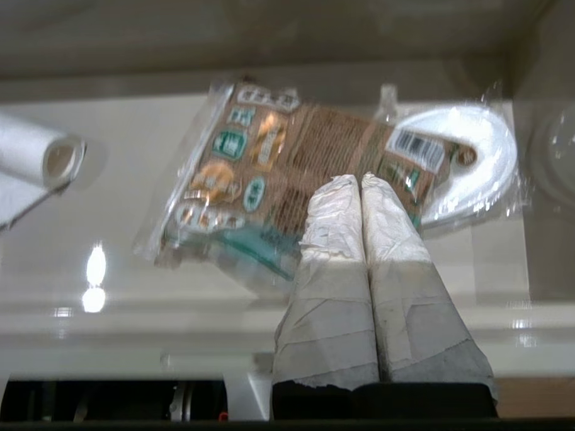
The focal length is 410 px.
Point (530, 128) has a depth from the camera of 16 inches.
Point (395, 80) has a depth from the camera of 18 inches.
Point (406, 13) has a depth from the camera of 15 inches.
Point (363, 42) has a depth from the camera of 17 inches.
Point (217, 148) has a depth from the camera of 16 inches.
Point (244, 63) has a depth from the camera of 19 inches.
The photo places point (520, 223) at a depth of 17 inches.
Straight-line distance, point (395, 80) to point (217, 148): 8 inches.
